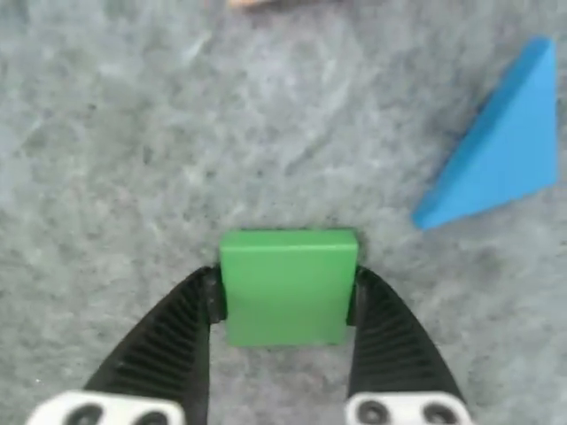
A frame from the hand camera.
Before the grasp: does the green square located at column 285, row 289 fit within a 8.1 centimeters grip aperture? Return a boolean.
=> true
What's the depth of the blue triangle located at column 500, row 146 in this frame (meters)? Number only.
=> 0.090
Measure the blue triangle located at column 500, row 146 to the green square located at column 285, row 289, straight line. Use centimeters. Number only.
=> 6.2
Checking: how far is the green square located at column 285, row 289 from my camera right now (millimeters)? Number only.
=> 107
